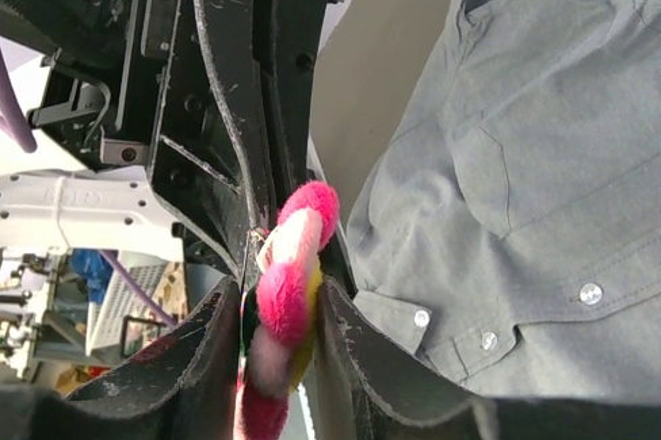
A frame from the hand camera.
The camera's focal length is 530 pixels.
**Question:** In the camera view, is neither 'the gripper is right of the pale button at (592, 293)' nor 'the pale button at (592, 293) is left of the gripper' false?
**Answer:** no

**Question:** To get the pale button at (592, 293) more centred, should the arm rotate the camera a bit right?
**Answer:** yes

